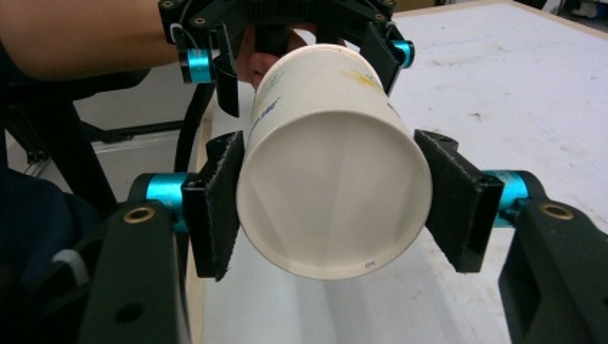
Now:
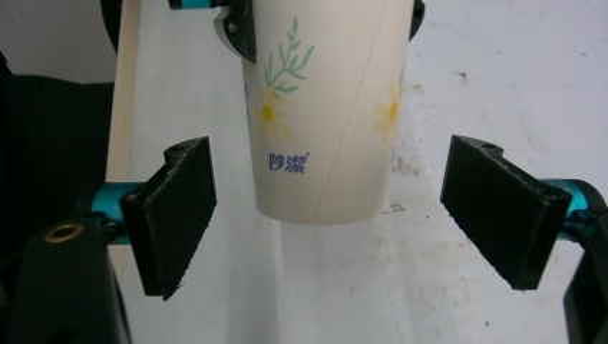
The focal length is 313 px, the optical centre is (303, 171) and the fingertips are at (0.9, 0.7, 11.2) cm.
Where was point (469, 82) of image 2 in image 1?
[484, 118]
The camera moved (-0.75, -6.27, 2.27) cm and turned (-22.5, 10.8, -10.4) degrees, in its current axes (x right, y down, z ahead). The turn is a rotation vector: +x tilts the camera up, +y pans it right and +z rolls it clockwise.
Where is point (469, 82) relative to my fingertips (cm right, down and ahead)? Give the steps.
Same point in image 1: (484, 118)
Lens distortion: small
Corrected for the turn = (484, 118) rotated by (22.5, -10.8, 10.4) degrees = (447, 20)
Disparity in y = 20 - 82 = -62 px
Pixels from centre = 20 - 171 = -151 px
Depth = (focal length · move down - pixels from centre · move ahead) / disparity = (313 · (-6.27) - (-151) · 2.27) / (-62) = (-1962.51 - (-342.77)) / (-62) = -1619.74 / (-62) = 26.1 cm
Right of the camera = (x - centre x) · depth / focal length = (469 - 303) · 26.1 / 313 = 13.8 cm
Down from the camera = (y - centre y) · depth / focal length = (82 - 171) · 26.1 / 313 = -7.4 cm
Offset = (right, down, depth) - fingertips = (13.8, -7.4, 26.1) - (0.9, 0.7, 11.2) = (12.9, -8.1, 14.9) cm
If I closed now, would that point be between the fingertips? no
